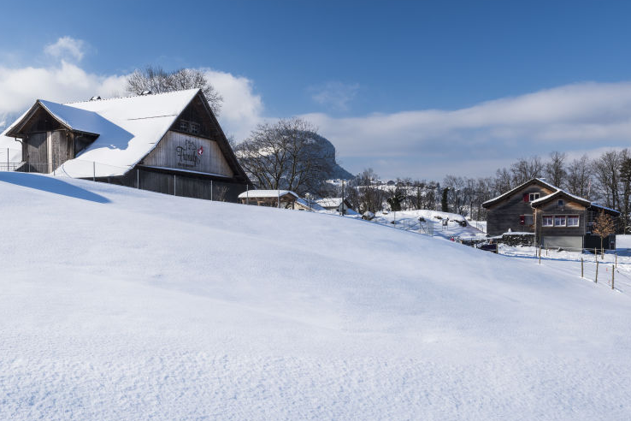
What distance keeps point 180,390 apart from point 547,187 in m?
53.7

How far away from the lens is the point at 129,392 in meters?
3.89

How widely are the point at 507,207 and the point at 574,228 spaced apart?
6.96m

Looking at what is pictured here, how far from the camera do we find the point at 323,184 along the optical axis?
236 feet

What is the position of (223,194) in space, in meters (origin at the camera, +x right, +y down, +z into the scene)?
(-6.88, -1.16, 35.04)

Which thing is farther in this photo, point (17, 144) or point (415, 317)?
point (17, 144)

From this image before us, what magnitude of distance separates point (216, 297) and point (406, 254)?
8.89 m

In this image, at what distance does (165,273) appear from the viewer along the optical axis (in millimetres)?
9539

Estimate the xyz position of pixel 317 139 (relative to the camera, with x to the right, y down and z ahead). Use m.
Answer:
(0.07, -9.83, 68.18)

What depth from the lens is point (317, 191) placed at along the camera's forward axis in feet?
198

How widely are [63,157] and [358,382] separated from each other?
29.0 meters

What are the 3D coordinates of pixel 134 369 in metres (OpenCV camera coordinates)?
(-1.71, 1.50, 4.32)

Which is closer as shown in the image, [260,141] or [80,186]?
[80,186]

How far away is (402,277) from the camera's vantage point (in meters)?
11.8

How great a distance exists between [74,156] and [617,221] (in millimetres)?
69311

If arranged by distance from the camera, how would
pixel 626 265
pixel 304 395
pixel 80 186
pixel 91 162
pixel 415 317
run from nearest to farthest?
pixel 304 395 → pixel 415 317 → pixel 80 186 → pixel 91 162 → pixel 626 265

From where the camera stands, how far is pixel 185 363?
463cm

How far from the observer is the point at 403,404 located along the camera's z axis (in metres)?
4.50

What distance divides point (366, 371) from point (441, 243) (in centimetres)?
1621

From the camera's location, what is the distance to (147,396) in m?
3.89

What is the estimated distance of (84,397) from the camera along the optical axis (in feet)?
12.1

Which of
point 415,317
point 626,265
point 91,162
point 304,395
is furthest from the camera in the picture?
point 626,265

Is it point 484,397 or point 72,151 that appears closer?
point 484,397
